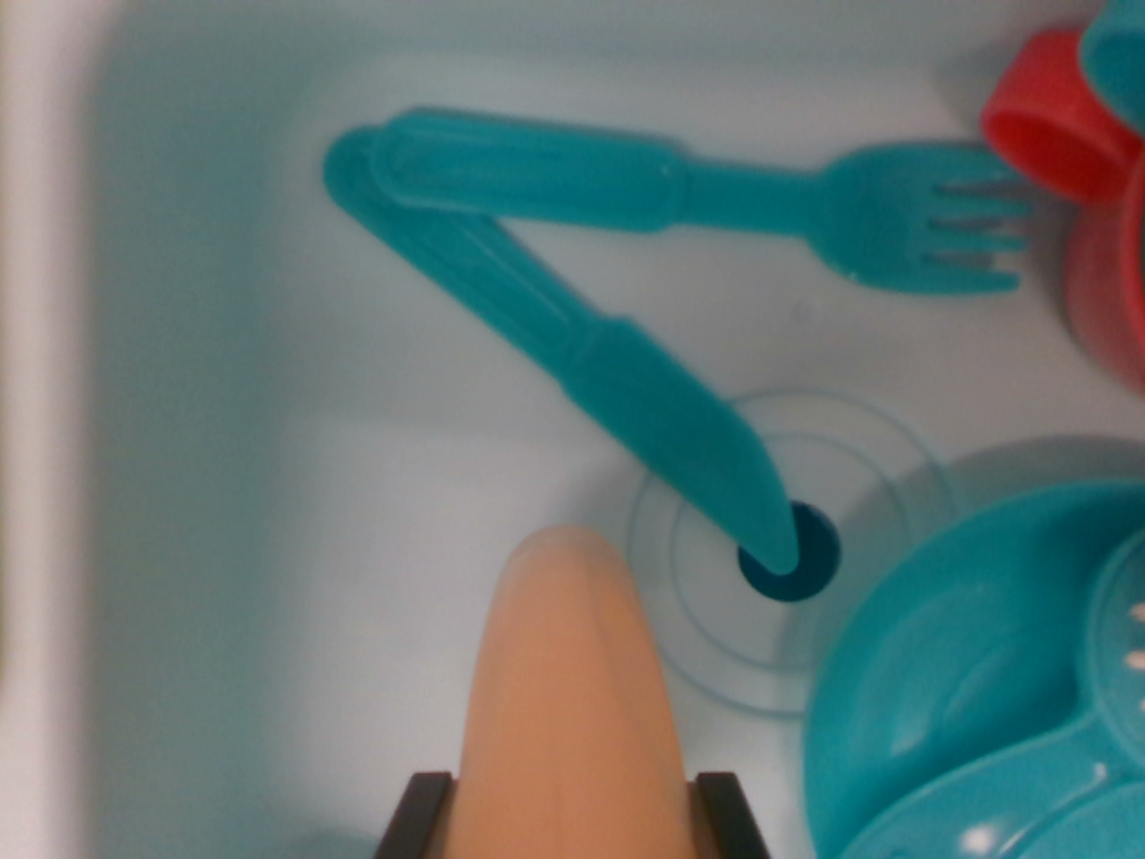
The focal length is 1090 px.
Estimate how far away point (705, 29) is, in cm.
16.1
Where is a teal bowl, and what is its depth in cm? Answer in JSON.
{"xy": [931, 698], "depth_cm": 18.4}
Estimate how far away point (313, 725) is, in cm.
20.0
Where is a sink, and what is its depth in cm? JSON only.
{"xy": [215, 448], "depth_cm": 17.2}
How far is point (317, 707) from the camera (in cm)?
19.9
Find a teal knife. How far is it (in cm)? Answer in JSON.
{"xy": [591, 367], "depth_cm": 19.1}
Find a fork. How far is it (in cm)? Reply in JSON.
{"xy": [859, 206], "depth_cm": 18.5}
